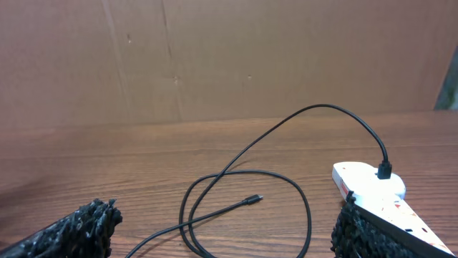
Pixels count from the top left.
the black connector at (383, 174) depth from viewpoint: 28.9 cm
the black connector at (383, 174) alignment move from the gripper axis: right: 19.6 cm, then down: 10.2 cm
